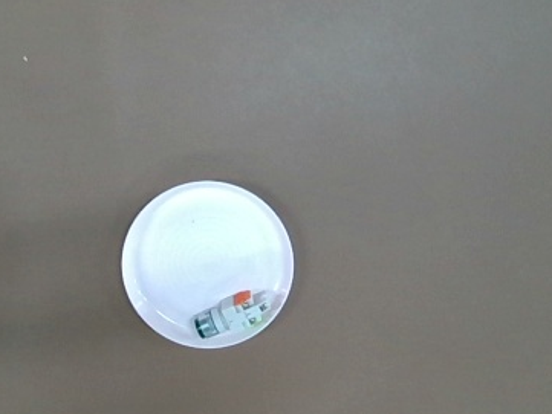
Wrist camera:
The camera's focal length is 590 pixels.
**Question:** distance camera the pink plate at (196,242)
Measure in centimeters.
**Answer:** 64.1

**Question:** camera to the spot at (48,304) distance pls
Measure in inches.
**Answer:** 25.3

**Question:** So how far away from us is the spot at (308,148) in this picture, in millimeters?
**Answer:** 639

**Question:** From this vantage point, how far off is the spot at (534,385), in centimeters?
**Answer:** 69.4

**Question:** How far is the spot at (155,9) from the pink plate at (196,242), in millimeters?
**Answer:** 248

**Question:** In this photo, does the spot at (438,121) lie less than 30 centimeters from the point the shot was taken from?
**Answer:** nope

